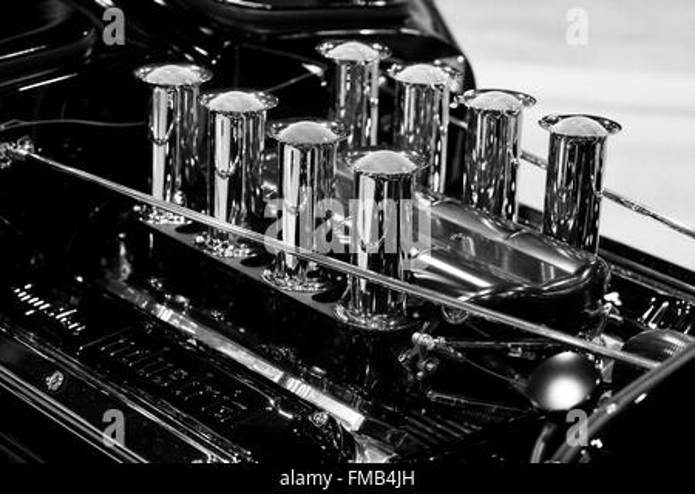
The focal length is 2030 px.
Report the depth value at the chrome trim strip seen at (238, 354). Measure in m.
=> 2.048m
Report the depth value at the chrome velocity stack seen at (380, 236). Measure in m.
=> 1.919m
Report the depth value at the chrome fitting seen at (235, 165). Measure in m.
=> 2.083m
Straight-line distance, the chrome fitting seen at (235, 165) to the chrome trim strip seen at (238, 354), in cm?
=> 19.4cm
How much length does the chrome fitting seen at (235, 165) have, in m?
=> 0.169m
